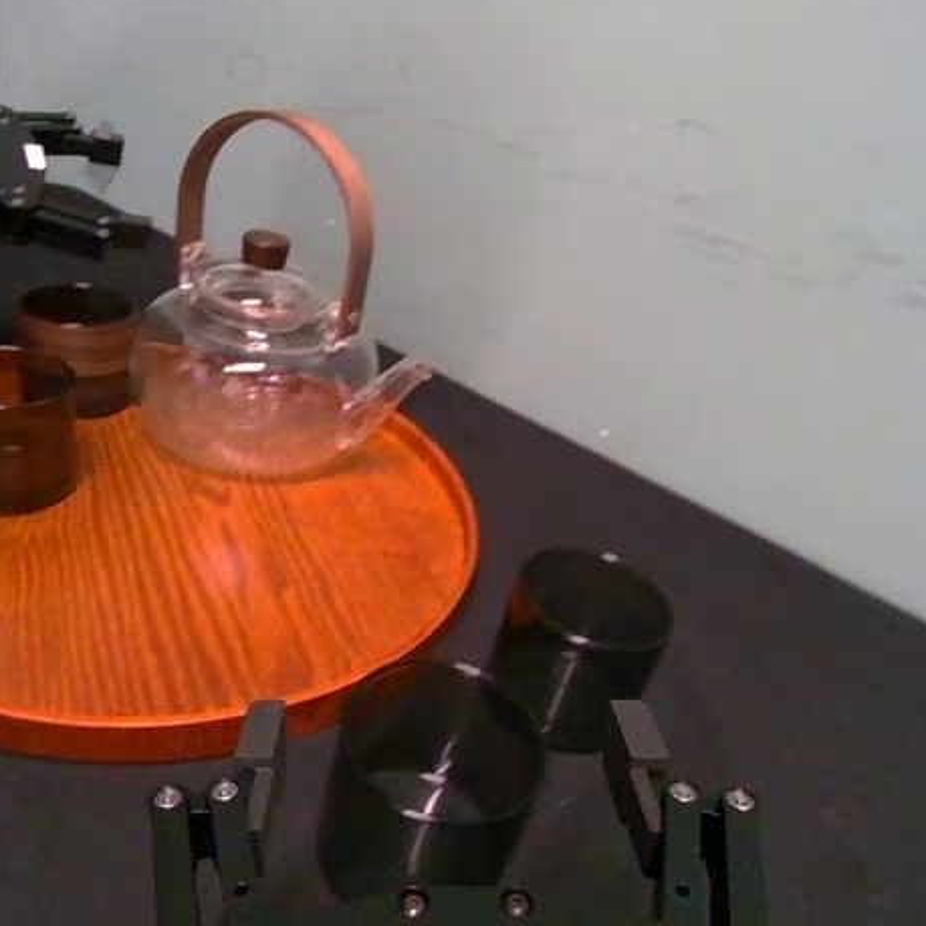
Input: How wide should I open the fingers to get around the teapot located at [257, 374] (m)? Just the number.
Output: 0.141
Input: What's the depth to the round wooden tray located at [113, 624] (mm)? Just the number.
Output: 332
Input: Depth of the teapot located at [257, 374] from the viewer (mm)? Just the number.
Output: 418
